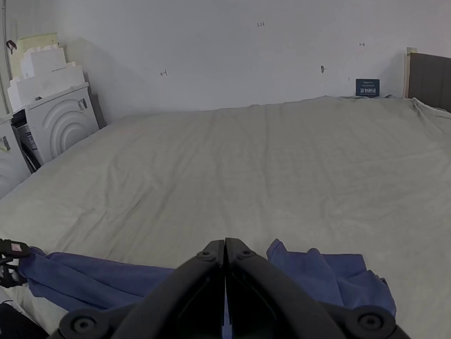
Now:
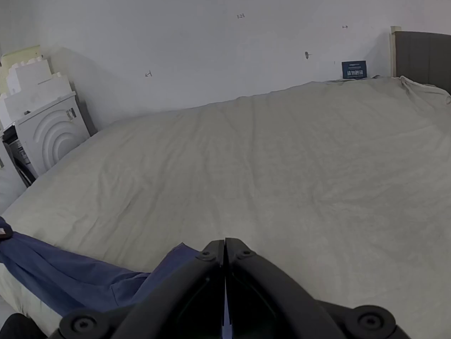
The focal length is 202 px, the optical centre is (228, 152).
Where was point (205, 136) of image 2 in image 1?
[218, 141]
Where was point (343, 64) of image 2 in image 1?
[357, 81]
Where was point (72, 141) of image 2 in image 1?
[81, 132]
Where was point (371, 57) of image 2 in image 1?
[384, 77]
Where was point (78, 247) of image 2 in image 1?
[82, 240]
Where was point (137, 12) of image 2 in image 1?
[158, 10]
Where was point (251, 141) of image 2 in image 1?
[264, 151]
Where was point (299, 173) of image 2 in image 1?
[311, 187]
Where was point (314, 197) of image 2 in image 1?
[324, 211]
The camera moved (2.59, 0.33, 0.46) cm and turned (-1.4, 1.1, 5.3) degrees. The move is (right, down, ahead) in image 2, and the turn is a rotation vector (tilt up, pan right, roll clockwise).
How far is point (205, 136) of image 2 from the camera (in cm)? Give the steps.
Same point in image 1: (218, 141)
Lens distortion: small
Corrected for the turn = (218, 141) rotated by (1.4, -1.1, -5.3) degrees = (213, 137)
Parallax in x = 213 - 205 = 8 px, too small to triangulate
Depth by eye: about 69.3 cm
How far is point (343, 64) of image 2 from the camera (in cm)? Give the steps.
Same point in image 1: (357, 81)
Lens distortion: too large to triangulate
Depth by eye: about 102.5 cm
